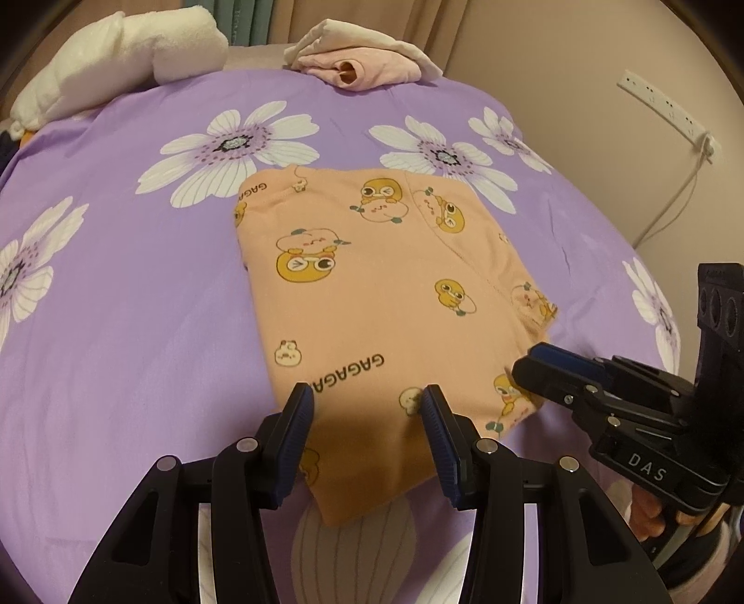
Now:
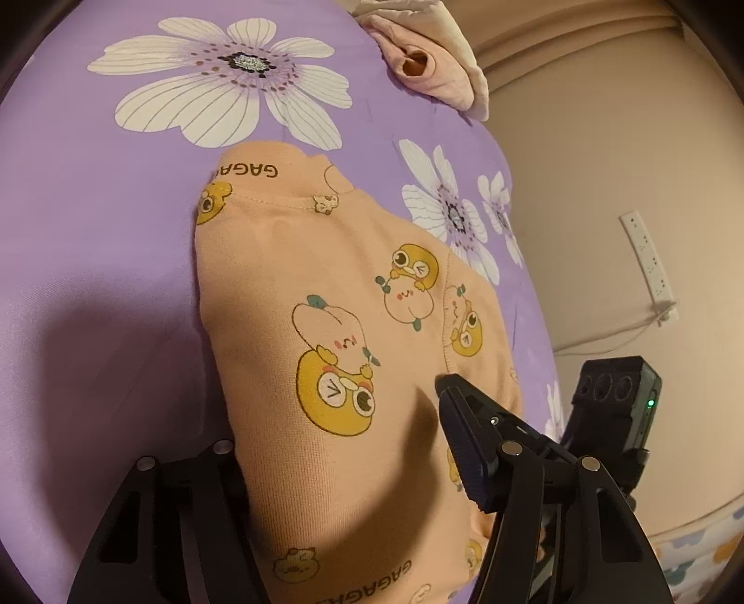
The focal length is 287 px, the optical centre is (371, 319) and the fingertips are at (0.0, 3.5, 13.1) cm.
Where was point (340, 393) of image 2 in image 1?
[302, 264]
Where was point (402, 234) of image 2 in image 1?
[363, 177]
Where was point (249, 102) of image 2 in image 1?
[246, 163]
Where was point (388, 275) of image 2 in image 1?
[360, 203]
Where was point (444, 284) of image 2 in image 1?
[409, 191]
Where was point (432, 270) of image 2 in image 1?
[396, 188]
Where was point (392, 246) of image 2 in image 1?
[358, 187]
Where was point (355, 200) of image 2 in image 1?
[320, 175]
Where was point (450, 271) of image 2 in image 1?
[411, 182]
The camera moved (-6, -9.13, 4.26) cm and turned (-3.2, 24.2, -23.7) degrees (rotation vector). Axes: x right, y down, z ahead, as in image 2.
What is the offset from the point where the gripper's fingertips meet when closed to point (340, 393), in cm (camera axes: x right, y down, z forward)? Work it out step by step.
Same point in image 1: (302, 264)
Lens distortion: small
Without the rotation = (302, 264) rotated by (3.2, -24.2, 23.7) degrees = (193, 178)
Disparity in y = 178 - 393 = -215 px
Pixels from centre = 178 - 319 = -141 px
Depth = (focal length * move down - pixels from centre * move ahead) / disparity = (287 * (-9.13) - (-141) * 4.26) / (-215) = (-2620.31 - (-600.66)) / (-215) = -2019.65 / (-215) = 9.4 cm
Right of the camera = (x - centre x) * depth / focal length = (340 - 371) * 9.4 / 287 = -1.0 cm
Down from the camera = (y - centre y) * depth / focal length = (393 - 319) * 9.4 / 287 = 2.4 cm
From the fingertips = (right, down, depth) - fingertips = (-1.0, 2.4, 9.4) - (0.0, 3.5, 13.1) = (-1.0, -1.1, -3.7) cm
Is that point where the fingertips would close? no
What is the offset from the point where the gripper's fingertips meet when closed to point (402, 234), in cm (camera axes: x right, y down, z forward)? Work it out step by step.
Same point in image 1: (363, 177)
Lens distortion: too large to triangulate
Depth: about 16.1 cm
Right of the camera = (x - centre x) * depth / focal length = (402 - 371) * 16.1 / 287 = 1.7 cm
Down from the camera = (y - centre y) * depth / focal length = (234 - 319) * 16.1 / 287 = -4.8 cm
From the fingertips = (right, down, depth) - fingertips = (1.7, -4.8, 16.1) - (0.0, 3.5, 13.1) = (1.7, -8.3, 3.0) cm
Is that point where the fingertips would close? no
